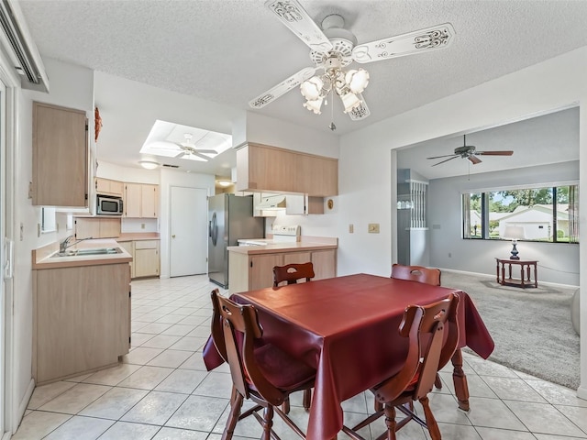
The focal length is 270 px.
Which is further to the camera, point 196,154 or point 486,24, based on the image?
point 196,154

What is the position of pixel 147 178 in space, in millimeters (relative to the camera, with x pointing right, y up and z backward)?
(-3193, 911, -5941)

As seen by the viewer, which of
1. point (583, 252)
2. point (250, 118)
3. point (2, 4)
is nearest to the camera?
point (2, 4)

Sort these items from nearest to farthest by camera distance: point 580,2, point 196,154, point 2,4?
1. point 2,4
2. point 580,2
3. point 196,154

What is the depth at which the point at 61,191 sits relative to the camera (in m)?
1.98

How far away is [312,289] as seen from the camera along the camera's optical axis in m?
1.79

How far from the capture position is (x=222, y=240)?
202 inches

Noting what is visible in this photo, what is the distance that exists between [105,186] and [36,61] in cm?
430

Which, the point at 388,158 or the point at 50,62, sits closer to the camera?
the point at 50,62

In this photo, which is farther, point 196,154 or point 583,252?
point 196,154

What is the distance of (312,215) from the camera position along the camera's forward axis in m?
4.16

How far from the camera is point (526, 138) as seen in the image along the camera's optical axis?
4508mm

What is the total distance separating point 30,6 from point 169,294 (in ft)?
12.8

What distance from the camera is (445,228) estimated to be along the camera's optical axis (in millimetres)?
6836

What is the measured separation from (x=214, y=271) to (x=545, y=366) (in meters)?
4.80

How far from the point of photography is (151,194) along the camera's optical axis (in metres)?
5.90

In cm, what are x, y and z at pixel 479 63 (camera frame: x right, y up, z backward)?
(139, 117, -204)

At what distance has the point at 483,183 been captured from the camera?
245 inches

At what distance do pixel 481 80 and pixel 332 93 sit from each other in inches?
48.8

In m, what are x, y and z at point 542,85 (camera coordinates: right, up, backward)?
(1.85, 1.00, -2.02)

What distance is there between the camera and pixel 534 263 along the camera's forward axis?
5.03 meters

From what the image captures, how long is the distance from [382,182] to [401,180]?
371cm

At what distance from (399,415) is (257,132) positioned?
2771 millimetres
